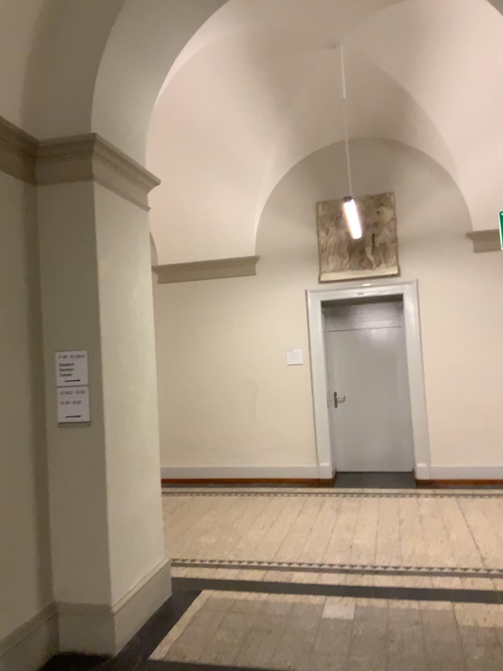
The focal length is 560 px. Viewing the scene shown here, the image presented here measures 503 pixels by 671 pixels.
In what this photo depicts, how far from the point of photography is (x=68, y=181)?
3357 millimetres

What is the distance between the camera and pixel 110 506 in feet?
10.7

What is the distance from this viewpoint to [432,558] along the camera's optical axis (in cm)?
432

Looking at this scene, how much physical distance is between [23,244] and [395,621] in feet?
10.5

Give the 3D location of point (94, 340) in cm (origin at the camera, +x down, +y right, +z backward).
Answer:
(7, -92, -326)

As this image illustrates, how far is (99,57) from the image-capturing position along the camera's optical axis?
11.2 ft

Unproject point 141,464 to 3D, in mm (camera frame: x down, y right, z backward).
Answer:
(907, -728, -3715)

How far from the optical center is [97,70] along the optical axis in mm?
3406

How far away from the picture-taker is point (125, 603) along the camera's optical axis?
3355 millimetres

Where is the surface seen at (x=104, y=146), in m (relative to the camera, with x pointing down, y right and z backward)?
(-1.17, -0.94, -3.59)

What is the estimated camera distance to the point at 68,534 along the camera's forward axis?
3244 mm

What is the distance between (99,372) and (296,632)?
1.94m

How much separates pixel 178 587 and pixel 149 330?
74.5 inches

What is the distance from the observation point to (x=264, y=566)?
4.41 metres

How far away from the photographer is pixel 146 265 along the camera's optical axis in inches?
161

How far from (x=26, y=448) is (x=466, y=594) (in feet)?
9.78

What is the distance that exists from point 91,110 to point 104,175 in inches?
15.5

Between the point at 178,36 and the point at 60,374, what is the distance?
2.46 meters
